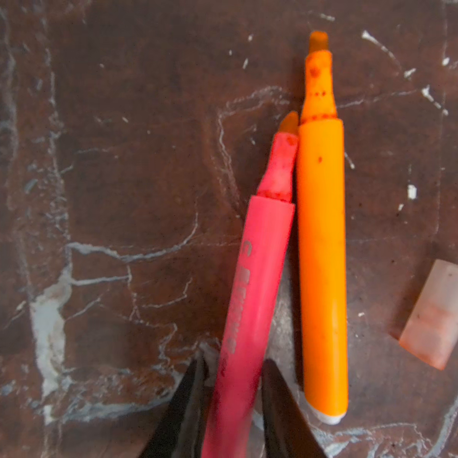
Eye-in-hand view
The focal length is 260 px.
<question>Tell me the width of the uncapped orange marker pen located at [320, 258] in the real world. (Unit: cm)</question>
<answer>~1.5 centimeters</answer>
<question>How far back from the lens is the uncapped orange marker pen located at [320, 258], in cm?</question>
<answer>~8.4 centimeters</answer>
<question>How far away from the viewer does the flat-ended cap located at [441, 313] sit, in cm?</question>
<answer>~9.4 centimeters</answer>
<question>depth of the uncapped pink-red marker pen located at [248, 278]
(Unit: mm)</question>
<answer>~81 millimeters</answer>
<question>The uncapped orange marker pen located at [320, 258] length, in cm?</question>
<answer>~12.2 centimeters</answer>
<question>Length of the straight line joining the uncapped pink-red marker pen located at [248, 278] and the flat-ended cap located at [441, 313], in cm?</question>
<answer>~7.3 centimeters</answer>
